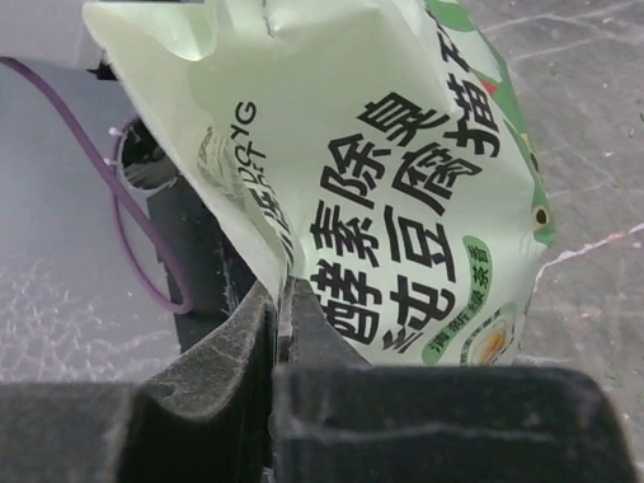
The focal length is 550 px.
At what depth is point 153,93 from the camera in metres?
0.135

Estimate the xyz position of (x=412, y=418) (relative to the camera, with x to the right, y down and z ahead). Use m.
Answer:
(0.005, 0.010, 0.033)

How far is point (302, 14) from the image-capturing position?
138mm

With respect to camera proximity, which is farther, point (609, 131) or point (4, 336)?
point (4, 336)

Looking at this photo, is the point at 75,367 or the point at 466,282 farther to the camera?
the point at 75,367

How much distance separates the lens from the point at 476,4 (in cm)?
40.6

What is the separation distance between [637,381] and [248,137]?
267 millimetres

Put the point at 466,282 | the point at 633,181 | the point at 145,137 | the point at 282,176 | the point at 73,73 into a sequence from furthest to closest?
the point at 73,73
the point at 145,137
the point at 633,181
the point at 466,282
the point at 282,176

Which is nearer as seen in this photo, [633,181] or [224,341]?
[224,341]

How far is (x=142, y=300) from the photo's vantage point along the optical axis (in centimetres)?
45.7

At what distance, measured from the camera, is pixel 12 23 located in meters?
0.312

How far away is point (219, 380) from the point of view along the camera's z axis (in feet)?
0.265

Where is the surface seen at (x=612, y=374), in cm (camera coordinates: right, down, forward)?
(16.1, 7.3, 31.0)

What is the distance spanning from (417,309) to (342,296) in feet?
0.086

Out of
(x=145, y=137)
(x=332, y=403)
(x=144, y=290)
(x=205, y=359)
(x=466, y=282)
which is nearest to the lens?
(x=332, y=403)

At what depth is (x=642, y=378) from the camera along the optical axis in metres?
0.304

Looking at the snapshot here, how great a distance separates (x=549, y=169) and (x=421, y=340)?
0.742 feet

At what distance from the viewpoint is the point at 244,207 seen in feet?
0.492

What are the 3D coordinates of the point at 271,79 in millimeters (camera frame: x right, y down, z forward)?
(-14, -43, 144)

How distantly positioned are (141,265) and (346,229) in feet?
1.127

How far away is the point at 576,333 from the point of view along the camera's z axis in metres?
0.323
